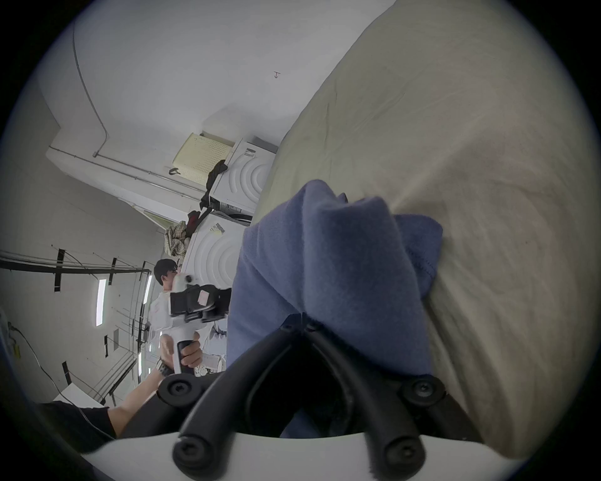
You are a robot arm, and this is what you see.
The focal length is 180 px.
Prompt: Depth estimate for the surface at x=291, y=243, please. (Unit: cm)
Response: 10.0 centimeters

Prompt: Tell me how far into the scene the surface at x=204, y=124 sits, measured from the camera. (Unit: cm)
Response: 124.9 centimeters

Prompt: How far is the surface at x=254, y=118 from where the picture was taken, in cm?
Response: 113.8 centimeters

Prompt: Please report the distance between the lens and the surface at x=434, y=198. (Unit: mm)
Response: 69 millimeters

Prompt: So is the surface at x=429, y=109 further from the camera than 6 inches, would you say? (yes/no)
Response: No

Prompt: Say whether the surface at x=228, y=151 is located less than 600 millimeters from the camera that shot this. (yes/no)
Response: No

